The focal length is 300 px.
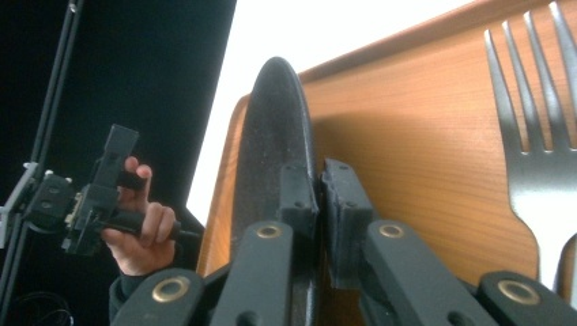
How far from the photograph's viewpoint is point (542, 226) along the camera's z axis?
8.9 centimetres

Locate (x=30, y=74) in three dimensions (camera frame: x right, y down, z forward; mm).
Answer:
(-844, -292, 963)

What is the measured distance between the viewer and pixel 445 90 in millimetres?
130

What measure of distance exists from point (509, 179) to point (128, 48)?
1235mm

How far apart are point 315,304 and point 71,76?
4.063 ft

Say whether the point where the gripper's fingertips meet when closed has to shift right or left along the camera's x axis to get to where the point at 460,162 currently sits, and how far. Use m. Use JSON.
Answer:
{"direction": "right", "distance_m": 0.060}

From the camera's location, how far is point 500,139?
4.21 inches

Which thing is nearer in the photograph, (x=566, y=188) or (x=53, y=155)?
(x=566, y=188)

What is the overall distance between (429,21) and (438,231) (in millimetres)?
94

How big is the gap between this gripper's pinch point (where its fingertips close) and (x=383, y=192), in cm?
5.5

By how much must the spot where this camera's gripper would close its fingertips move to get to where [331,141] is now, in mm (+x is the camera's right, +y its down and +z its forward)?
(20, -21, 85)

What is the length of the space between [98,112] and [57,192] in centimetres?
87.6

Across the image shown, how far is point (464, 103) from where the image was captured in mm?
122

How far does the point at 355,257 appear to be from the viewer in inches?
2.99

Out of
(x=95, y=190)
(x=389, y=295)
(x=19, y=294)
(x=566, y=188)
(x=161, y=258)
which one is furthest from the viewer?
(x=19, y=294)

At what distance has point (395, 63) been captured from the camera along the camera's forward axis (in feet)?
0.526

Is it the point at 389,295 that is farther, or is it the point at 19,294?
the point at 19,294

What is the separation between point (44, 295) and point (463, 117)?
136.9 centimetres

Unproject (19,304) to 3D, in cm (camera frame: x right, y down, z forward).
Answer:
(-89.9, 47.7, 98.9)

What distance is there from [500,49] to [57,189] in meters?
0.393

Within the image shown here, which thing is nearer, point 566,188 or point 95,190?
point 566,188

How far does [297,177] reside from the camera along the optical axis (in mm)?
98

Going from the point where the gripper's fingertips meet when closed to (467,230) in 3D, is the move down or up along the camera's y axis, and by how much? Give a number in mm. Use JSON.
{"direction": "down", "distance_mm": 19}

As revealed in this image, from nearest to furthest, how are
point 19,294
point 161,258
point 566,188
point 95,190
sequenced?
point 566,188 < point 95,190 < point 161,258 < point 19,294

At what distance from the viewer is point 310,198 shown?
85 millimetres

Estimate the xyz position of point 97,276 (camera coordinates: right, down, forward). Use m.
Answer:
(-0.707, 0.422, 1.089)

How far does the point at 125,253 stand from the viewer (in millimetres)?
317
